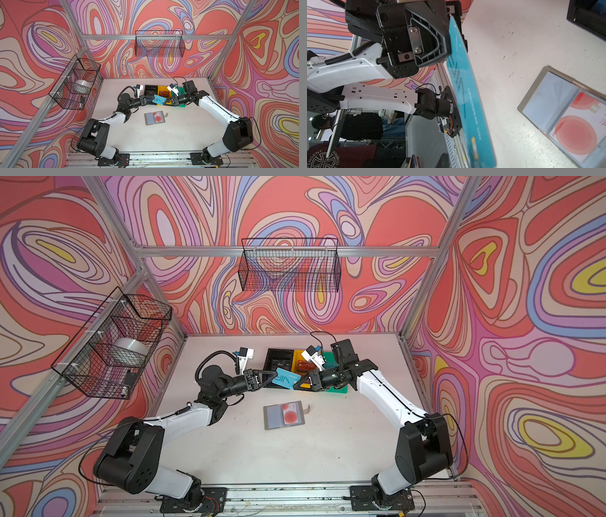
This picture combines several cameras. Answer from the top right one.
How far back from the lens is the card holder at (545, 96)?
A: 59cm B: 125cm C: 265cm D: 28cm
D
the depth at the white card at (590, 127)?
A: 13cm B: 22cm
B
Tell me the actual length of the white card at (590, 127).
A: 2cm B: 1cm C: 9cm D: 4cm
C
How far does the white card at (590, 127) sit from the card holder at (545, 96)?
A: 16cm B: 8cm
B
